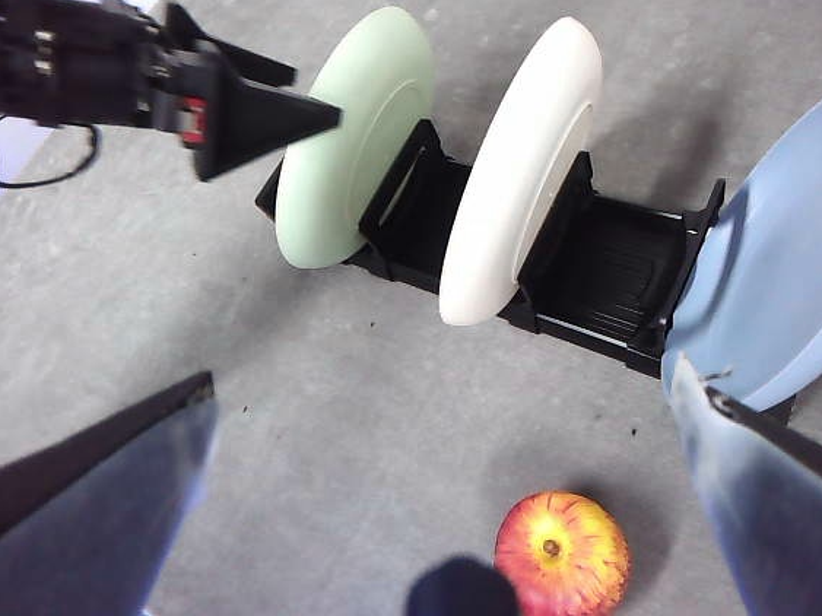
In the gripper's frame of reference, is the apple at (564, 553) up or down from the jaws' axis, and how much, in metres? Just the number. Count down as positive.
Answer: +0.193
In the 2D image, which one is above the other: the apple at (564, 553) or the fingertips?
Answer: the fingertips
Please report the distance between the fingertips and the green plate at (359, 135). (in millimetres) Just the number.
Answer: 309
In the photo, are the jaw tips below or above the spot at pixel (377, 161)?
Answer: below
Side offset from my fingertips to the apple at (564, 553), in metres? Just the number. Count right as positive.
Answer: +0.058
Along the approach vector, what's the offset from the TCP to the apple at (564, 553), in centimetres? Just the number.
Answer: 15.0
